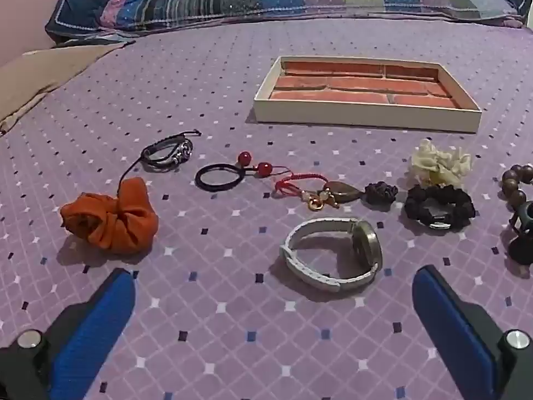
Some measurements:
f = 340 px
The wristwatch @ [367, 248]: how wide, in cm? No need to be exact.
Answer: Just about 8 centimetres.
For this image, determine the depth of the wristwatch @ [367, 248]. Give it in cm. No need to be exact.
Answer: Approximately 24 centimetres.
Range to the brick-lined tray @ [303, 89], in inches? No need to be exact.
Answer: It's about 23 inches away.
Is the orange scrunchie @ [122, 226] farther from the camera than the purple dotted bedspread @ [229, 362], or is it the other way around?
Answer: the orange scrunchie
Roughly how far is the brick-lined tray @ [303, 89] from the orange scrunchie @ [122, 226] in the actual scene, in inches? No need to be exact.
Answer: My estimate is 16 inches.
